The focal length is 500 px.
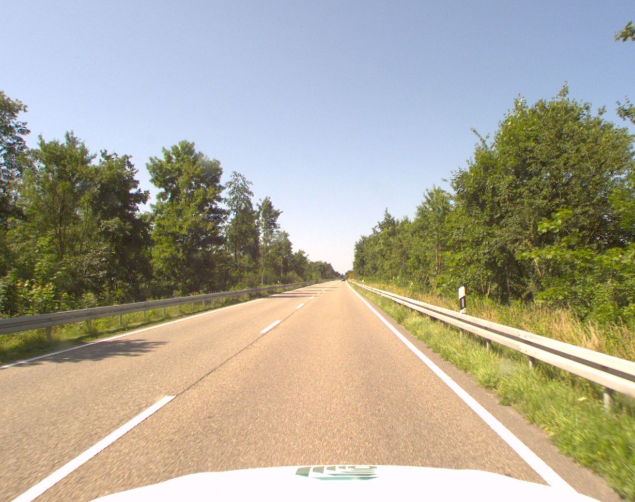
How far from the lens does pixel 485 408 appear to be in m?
5.65

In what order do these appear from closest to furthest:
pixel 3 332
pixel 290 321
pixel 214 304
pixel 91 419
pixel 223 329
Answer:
pixel 91 419 < pixel 3 332 < pixel 223 329 < pixel 290 321 < pixel 214 304

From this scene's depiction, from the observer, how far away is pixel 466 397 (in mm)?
6163

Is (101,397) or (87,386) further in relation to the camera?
(87,386)

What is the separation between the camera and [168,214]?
49.6 m

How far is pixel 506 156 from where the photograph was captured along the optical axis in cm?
2106

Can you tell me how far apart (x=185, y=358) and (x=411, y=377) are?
14.9 ft

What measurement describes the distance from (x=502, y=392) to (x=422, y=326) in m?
6.30

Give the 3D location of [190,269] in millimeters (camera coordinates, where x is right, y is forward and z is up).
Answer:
(-10239, 40783, -1500)

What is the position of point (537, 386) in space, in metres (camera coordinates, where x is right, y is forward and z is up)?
(2.52, 5.61, -1.54)

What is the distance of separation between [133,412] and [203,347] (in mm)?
5500

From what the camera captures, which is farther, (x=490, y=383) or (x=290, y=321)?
(x=290, y=321)

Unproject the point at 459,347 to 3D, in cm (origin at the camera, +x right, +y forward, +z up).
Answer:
(261, 907, -176)

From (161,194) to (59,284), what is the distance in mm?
30088

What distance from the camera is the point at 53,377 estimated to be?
8.05 metres

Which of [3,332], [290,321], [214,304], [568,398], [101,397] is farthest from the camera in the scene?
[214,304]

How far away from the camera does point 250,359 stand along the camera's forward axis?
9513 millimetres

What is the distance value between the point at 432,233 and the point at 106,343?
74.9 feet

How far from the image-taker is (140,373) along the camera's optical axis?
8.28 meters

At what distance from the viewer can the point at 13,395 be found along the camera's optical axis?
6774 mm

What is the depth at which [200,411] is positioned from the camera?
5793mm

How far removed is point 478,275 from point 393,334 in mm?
11206

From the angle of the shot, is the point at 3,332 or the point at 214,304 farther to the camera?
the point at 214,304
